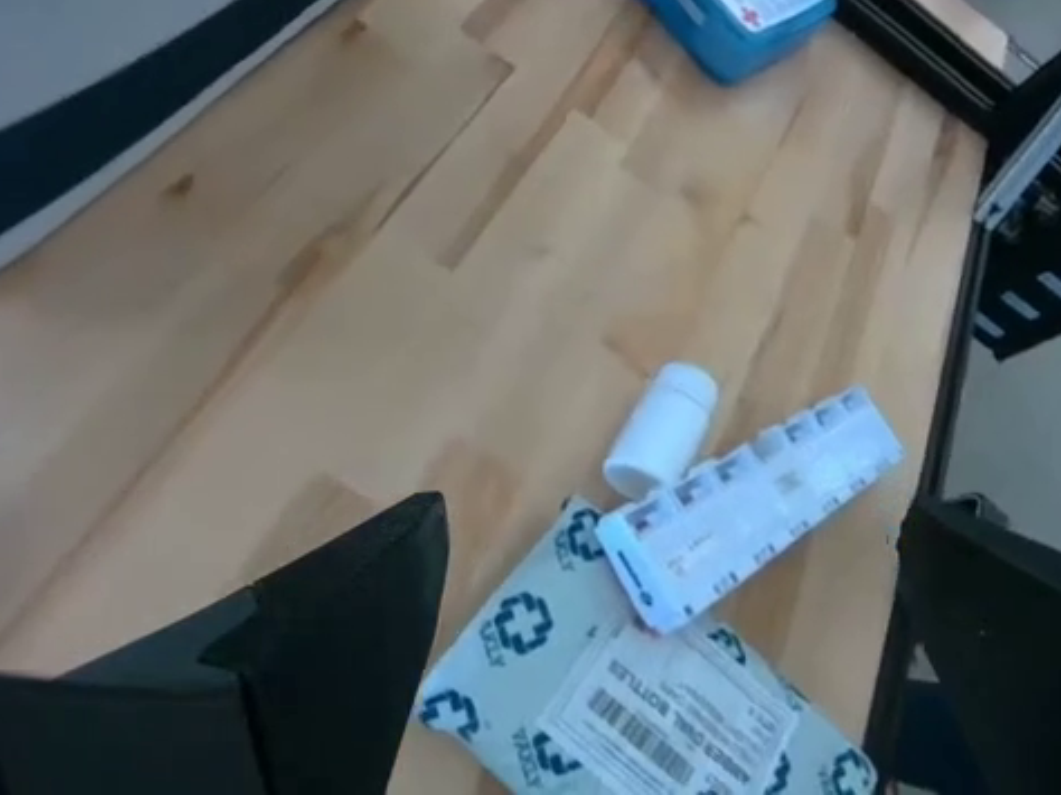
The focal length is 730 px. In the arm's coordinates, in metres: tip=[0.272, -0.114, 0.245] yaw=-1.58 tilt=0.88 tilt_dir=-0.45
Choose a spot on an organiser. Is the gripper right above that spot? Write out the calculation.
Organiser: at (755, 502)
Going straight down, the gripper lands at: (370, 653)
Error right in the picture ≈ 0.162 m
Error up in the picture ≈ 0.072 m
Picture right, in the arm's axes = (cos(yaw), sin(yaw)) = (cos(-1.58), sin(-1.58)) = (-0.009, -1.000)
Picture up, in the arm's axes = (-sin(yaw), cos(yaw)) = (1.000, -0.009)
Move = error right · picture right + error up · picture up = 0.162 · (-0.009, -1.000) + 0.072 · (1.000, -0.009) = (0.071, -0.163) m
New position = tip + move = (0.272, -0.114) + (0.071, -0.163) = (0.343, -0.277) m
Length of the move = √(0.071² + (-0.163)²) = 0.178 m
Lined up (within 0.02 m)? 0.178 ≥ 0.02, so no
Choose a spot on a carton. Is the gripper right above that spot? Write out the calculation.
Carton: at (636, 711)
Going straight down, the gripper lands at: (370, 653)
Error right in the picture ≈ 0.104 m
Error up in the picture ≈ -0.022 m
Picture right, in the arm's axes = (cos(yaw), sin(yaw)) = (cos(-1.58), sin(-1.58)) = (-0.009, -1.000)
Picture up, in the arm's axes = (-sin(yaw), cos(yaw)) = (1.000, -0.009)
Move = error right · picture right + error up · picture up = 0.104 · (-0.009, -1.000) + (-0.022) · (1.000, -0.009) = (-0.023, -0.104) m
New position = tip + move = (0.272, -0.114) + (-0.023, -0.104) = (0.249, -0.218) m
Length of the move = √((-0.023)² + (-0.104)²) = 0.107 m
Lined up (within 0.02 m)? 0.107 ≥ 0.02, so no
